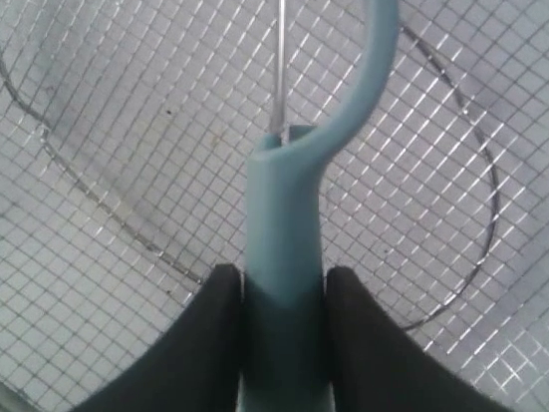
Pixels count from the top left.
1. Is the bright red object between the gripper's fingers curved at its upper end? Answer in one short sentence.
The object between the fingers is dull teal, not bright red, and it does have a curved part at its upper end.
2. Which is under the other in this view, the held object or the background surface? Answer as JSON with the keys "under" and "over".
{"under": "background surface", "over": "held object"}
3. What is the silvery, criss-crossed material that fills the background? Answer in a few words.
Metal wire mesh
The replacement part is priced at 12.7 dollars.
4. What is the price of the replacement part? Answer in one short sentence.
The replacement part costs 12.7 dollars.
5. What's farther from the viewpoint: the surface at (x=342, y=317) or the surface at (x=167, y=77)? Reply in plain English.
The surface at (x=167, y=77), I'd say.
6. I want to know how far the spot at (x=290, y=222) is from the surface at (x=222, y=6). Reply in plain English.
About 109 mm.
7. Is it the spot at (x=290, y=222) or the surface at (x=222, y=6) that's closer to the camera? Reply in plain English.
I'd say the spot at (x=290, y=222).
